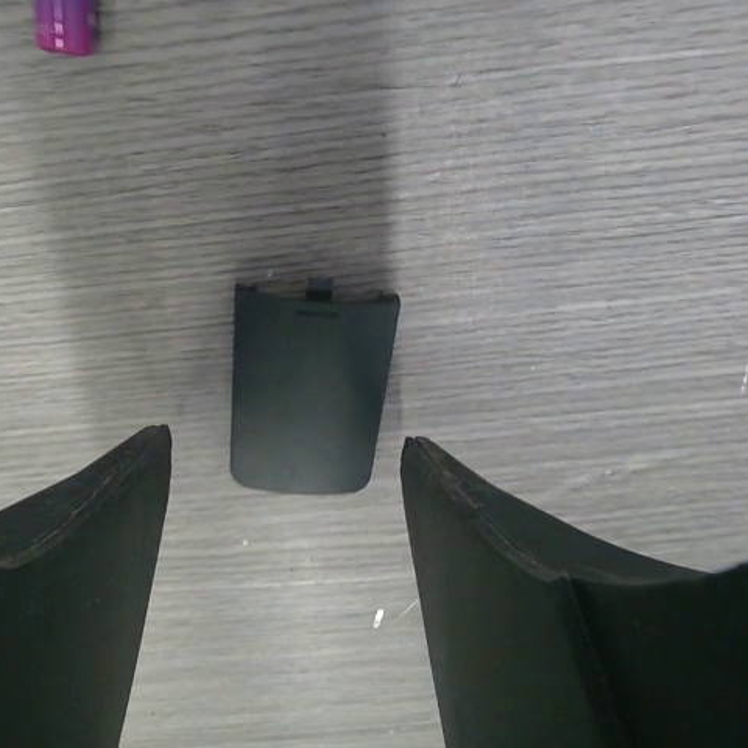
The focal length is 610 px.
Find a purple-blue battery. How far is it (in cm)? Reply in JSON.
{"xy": [66, 22], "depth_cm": 10.9}
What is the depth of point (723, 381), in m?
0.155
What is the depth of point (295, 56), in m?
0.119
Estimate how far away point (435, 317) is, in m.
0.146
